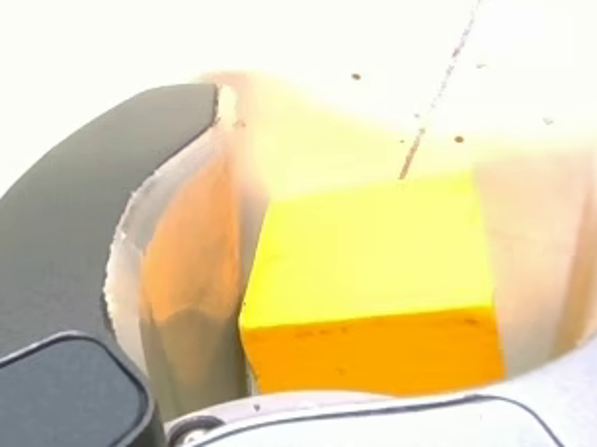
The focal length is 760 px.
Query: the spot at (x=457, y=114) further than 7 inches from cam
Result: no
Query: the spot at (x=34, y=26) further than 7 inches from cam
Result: no
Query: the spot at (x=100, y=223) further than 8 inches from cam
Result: no
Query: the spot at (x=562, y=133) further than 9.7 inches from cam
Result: no
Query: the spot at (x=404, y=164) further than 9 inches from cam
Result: no
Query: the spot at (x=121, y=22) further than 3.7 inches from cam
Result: yes
